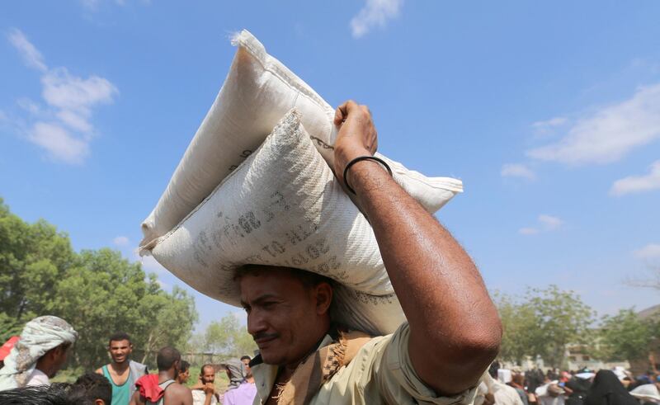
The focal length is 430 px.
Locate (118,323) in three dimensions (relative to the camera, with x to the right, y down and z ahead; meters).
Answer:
(-19.40, 11.12, 39.56)

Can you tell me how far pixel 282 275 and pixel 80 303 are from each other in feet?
133

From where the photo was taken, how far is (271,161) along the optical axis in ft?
4.35

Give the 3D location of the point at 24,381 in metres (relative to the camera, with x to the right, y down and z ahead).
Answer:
(-2.13, 1.25, 3.01)

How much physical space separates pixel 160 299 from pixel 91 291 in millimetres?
7567

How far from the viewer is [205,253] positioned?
1.69m

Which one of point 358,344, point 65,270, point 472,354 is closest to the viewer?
point 472,354

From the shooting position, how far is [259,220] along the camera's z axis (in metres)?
1.41

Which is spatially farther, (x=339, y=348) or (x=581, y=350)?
(x=581, y=350)

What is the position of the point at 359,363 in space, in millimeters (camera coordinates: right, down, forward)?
(89, 487, 1306)

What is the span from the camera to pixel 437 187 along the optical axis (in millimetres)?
1936

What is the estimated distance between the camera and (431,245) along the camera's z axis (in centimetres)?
93

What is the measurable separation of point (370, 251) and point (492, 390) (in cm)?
510

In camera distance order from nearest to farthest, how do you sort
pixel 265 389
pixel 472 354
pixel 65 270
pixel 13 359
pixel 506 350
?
1. pixel 472 354
2. pixel 265 389
3. pixel 13 359
4. pixel 65 270
5. pixel 506 350

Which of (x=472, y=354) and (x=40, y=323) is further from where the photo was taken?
(x=40, y=323)

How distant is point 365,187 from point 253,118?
0.56m

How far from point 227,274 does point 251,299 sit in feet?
0.52

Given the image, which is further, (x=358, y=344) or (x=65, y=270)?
(x=65, y=270)

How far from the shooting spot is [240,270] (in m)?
1.78

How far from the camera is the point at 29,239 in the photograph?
1324 inches

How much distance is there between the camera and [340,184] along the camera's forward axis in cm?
146

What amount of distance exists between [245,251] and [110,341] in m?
4.68

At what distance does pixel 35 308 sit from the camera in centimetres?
3384
